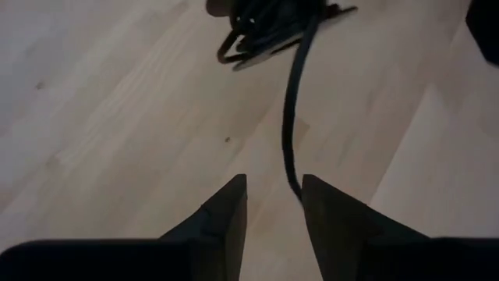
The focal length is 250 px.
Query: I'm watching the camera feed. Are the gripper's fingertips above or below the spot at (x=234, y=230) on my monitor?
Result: above
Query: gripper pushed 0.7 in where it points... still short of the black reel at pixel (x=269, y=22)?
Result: yes
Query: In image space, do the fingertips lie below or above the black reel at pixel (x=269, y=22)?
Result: below
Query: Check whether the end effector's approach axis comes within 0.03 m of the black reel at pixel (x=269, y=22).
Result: no
